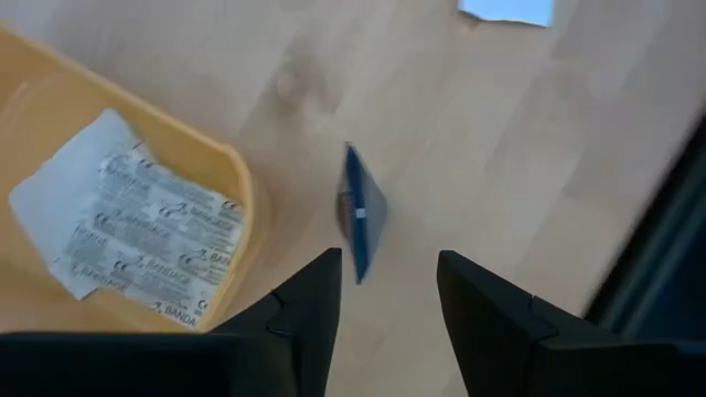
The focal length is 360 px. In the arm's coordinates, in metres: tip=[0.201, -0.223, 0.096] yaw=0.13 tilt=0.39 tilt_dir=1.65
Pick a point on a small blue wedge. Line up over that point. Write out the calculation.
Small blue wedge: at (361, 212)
Going straight down, the gripper lands at: (370, 240)
Error right in the image ≈ -0.008 m
Error up in the image ≈ 0.016 m
Image right, in the arm's axes = (cos(yaw), sin(yaw)) = (cos(0.13), sin(0.13)) = (0.992, 0.130)
Image up, in the arm's axes = (-sin(yaw), cos(yaw)) = (-0.130, 0.992)
Move = error right × image right + error up × image up = -0.008 × (0.992, 0.130) + 0.016 × (-0.130, 0.992) = (-0.010, 0.015) m
Goal = tip + move = (0.201, -0.223) + (-0.010, 0.015) = (0.191, -0.208) m
Distance to move = √((-0.010)² + 0.015²) = 0.018 m
Lined up before moving (within 0.02 m)? 0.018 < 0.02, so yes
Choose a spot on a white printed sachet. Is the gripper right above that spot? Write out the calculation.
White printed sachet: at (131, 237)
Going straight down, the gripper lands at: (370, 240)
Error right in the image ≈ -0.147 m
Error up in the image ≈ 0.003 m
Image right, in the arm's axes = (cos(yaw), sin(yaw)) = (cos(0.13), sin(0.13)) = (0.992, 0.130)
Image up, in the arm's axes = (-sin(yaw), cos(yaw)) = (-0.130, 0.992)
Move = error right × image right + error up × image up = -0.147 × (0.992, 0.130) + 0.003 × (-0.130, 0.992) = (-0.146, -0.016) m
Goal = tip + move = (0.201, -0.223) + (-0.146, -0.016) = (0.055, -0.239) m
Distance to move = √((-0.146)² + (-0.016)²) = 0.147 m
Lined up (within 0.02 m)? 0.147 ≥ 0.02, so no
